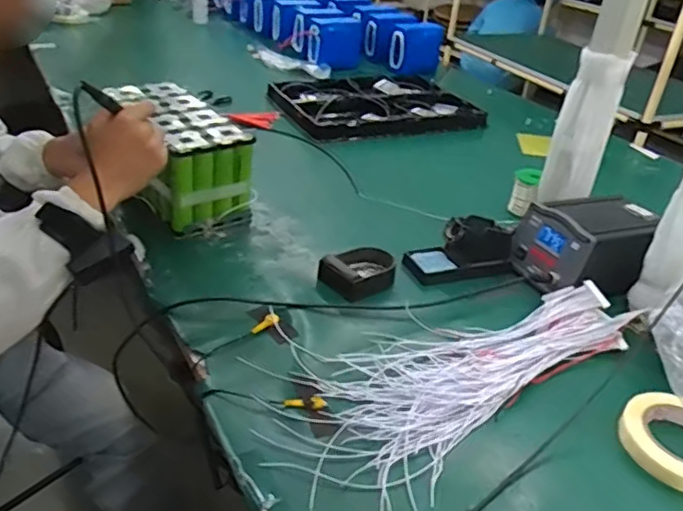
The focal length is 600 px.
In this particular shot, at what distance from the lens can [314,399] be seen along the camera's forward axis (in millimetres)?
615

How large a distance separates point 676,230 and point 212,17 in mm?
1946

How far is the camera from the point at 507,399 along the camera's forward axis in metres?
0.636

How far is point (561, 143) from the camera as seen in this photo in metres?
0.866

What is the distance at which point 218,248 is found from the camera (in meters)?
0.881

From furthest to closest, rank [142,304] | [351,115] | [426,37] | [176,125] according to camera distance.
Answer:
[426,37]
[351,115]
[142,304]
[176,125]

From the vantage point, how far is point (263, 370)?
0.654m

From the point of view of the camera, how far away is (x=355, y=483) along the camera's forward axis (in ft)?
1.786

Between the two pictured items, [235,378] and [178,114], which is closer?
[235,378]

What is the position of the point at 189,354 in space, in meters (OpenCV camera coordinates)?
(-0.171, 0.112, 0.676)

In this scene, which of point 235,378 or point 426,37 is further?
point 426,37

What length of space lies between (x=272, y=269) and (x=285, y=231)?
0.322 ft

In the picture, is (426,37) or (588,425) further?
(426,37)

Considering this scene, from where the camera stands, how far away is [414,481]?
551 mm

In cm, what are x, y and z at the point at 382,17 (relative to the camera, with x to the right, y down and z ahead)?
(12.8, -74.2, 187.1)

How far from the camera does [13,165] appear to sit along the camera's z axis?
32.27 inches

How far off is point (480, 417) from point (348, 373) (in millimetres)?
145

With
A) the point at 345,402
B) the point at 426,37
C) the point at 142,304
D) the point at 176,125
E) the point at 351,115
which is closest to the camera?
the point at 345,402

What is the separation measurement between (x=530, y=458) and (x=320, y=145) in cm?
83.9

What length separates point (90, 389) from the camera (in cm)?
86.0

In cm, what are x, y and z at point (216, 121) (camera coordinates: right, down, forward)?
(-19.3, -20.7, 92.7)

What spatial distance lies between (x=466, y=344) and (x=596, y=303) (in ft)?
0.629

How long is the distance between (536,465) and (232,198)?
57.8 cm
